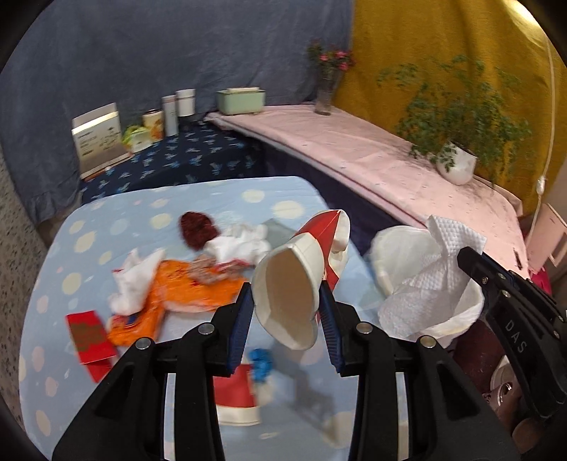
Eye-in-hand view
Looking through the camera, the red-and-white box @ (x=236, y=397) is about 6.5 in away.
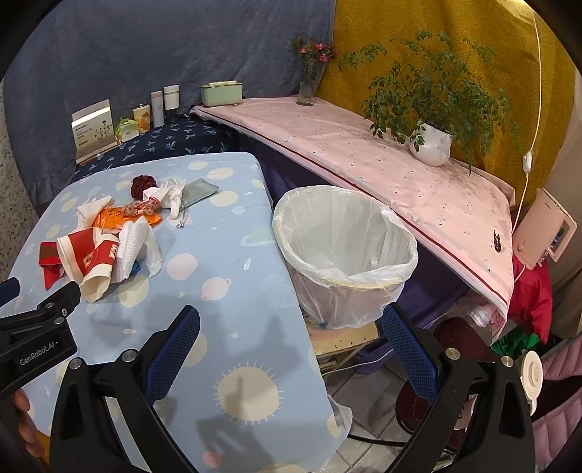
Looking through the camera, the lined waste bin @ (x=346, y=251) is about 20.9 in away.
